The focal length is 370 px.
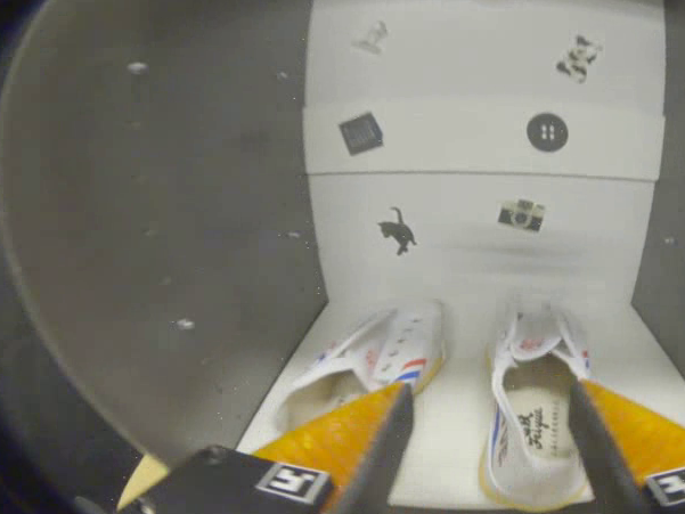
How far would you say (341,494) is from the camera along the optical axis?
3.07 inches

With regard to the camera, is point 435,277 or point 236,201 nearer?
point 236,201

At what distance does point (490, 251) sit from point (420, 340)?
142 mm

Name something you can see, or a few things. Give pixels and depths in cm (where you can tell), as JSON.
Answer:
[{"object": "pale shelf", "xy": [455, 445], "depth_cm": 21.8}, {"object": "open shoe cabinet", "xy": [124, 205]}, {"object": "white back panel", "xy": [483, 160], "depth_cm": 31.9}]

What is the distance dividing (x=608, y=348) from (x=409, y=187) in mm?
265

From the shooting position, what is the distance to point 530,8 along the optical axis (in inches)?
9.46

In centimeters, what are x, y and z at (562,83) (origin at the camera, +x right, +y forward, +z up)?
(18.3, 26.2, 18.6)

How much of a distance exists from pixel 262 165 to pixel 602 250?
34.0 centimetres

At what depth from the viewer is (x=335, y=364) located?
9.69 inches

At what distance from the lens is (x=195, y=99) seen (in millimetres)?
207

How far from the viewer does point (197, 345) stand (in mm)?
228

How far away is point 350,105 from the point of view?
0.336 meters

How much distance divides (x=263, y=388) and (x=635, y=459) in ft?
0.921

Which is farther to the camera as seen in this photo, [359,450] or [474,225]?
[474,225]

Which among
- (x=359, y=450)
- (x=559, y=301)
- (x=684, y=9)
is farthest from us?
(x=559, y=301)

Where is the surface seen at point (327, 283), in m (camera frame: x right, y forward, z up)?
(-0.018, 0.434, -0.034)

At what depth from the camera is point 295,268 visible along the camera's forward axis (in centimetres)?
36.5

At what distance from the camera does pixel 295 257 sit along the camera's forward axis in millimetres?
367
